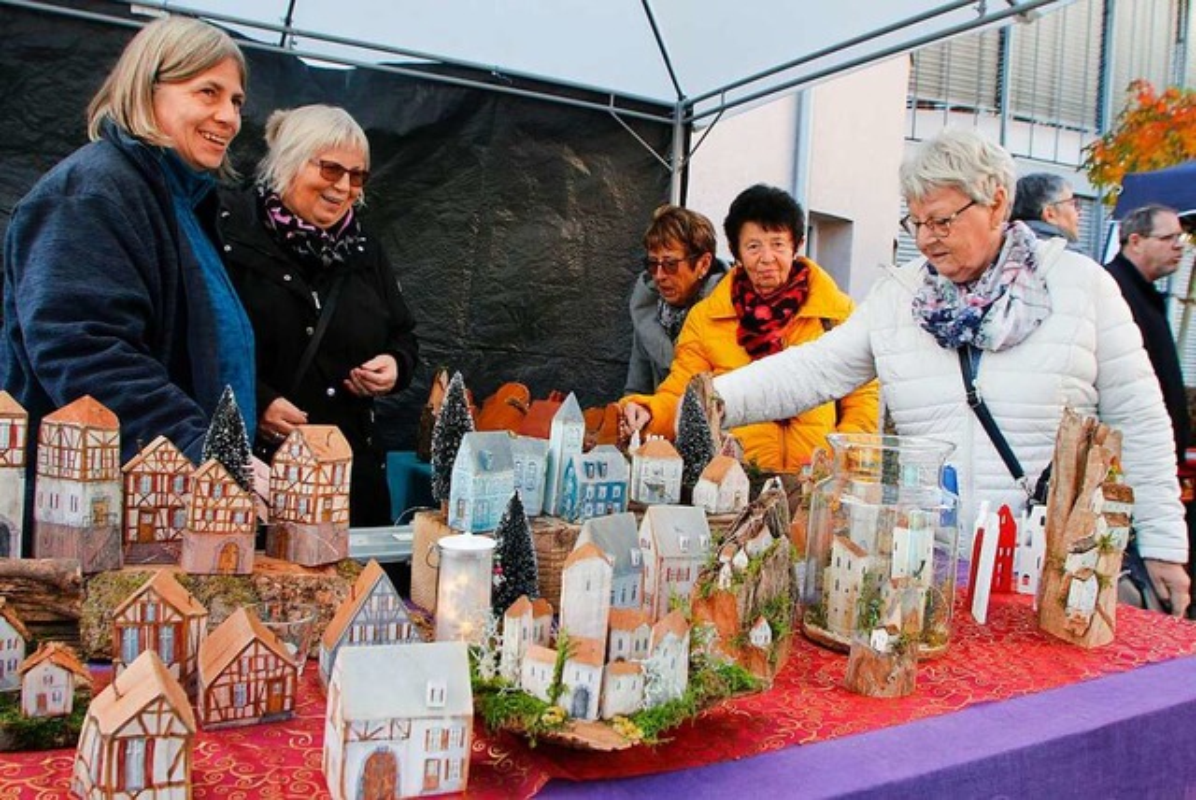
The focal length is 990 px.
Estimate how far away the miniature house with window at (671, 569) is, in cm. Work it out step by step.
Edges: (655, 505), (660, 618)
Real size ≈ 17.8 cm
Size in pixels = sqrt((660 - 655)^2 + (618 - 505)^2) = 113 px
Distance from the camera = focal length * real size / size in pixels = 990 * 17.8 / 113 = 155.9 cm
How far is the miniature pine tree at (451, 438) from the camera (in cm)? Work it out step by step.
Edges: (457, 371), (440, 506)
Real size ≈ 24.5 cm
Size in pixels = sqrt((457 - 440)^2 + (506 - 371)^2) = 136 px
Distance from the camera = focal length * real size / size in pixels = 990 * 24.5 / 136 = 178.3 cm
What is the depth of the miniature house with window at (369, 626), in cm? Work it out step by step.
Edges: (319, 677), (417, 628)
Real size ≈ 14.2 cm
Size in pixels = sqrt((417 - 319)^2 + (677 - 628)^2) = 110 px
Distance from the camera = focal length * real size / size in pixels = 990 * 14.2 / 110 = 127.8 cm
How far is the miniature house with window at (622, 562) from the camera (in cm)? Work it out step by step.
Edges: (613, 513), (613, 607)
Real size ≈ 14.0 cm
Size in pixels = 607 - 513 = 94 px
Distance from the camera = focal length * real size / size in pixels = 990 * 14.0 / 94 = 147.4 cm
